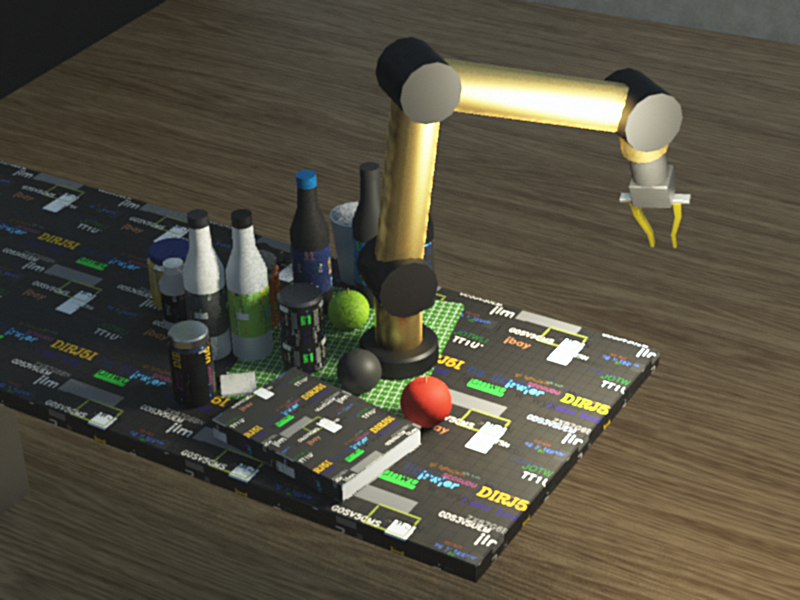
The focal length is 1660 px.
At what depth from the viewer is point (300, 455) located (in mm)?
2206

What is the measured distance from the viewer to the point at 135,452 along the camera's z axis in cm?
231.0

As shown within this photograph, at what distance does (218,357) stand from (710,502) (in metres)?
1.372

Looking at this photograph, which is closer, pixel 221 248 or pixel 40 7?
pixel 221 248

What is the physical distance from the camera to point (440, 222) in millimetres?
4487

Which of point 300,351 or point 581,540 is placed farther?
point 581,540

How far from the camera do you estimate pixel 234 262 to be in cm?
238.6

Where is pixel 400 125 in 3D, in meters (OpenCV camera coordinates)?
(0.001, -0.235, 2.235)

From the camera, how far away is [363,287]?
256.0 centimetres

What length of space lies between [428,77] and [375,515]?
0.576 metres

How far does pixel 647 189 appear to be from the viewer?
2413 millimetres

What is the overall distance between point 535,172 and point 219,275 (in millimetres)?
2433

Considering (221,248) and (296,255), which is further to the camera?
(221,248)

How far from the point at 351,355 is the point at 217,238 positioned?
1.717ft

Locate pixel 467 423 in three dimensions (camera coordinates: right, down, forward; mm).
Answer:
(94, 172, 2309)

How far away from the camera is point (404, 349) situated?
2.404 metres

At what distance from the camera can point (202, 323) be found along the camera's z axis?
233.5 centimetres

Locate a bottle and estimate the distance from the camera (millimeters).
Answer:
(248, 293), 2398 millimeters
